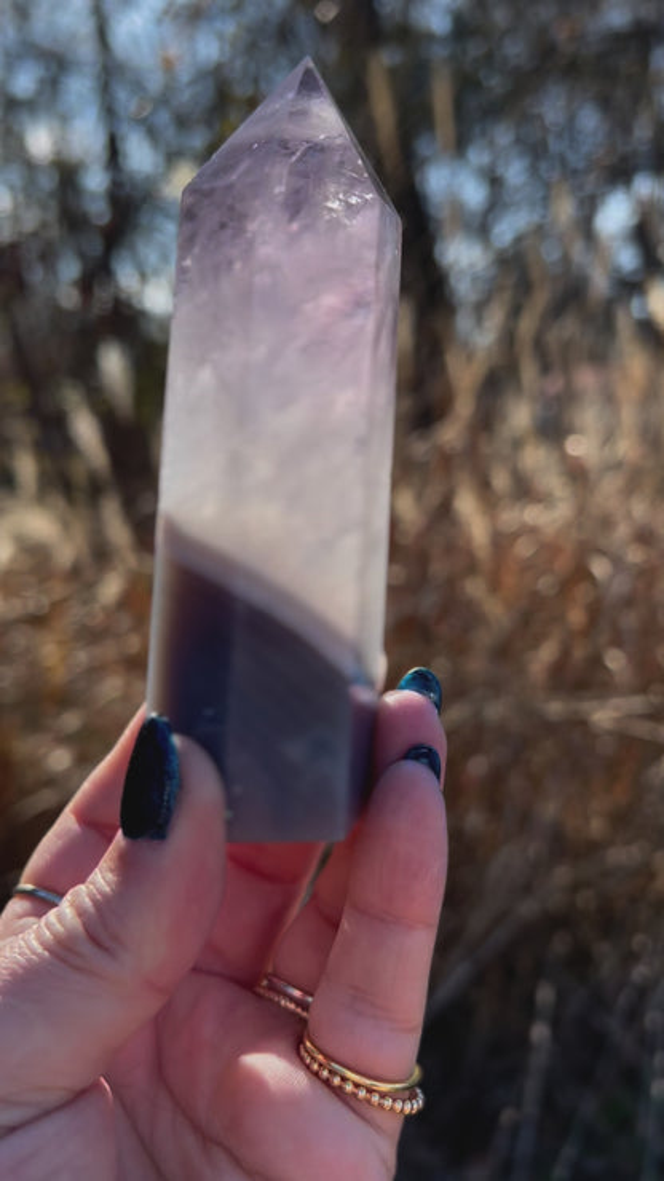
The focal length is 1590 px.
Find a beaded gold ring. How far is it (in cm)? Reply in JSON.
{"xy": [363, 1082], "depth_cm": 22.0}
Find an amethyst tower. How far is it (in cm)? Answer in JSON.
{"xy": [276, 470], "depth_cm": 21.2}
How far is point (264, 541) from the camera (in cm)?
21.1
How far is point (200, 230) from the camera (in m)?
0.217
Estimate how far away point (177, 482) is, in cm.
21.5
